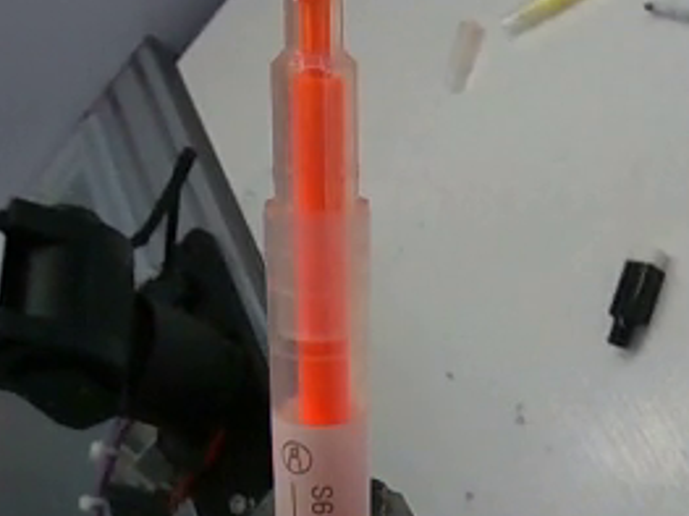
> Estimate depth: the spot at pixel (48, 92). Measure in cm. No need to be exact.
75 centimetres
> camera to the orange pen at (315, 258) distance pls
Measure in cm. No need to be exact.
10 centimetres
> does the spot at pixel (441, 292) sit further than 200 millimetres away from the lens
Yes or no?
Yes
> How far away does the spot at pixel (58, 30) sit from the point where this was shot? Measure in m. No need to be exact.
0.72 metres
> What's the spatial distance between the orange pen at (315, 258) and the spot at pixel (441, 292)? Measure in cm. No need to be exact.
38 centimetres
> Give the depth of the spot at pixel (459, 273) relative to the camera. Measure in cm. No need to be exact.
47 centimetres
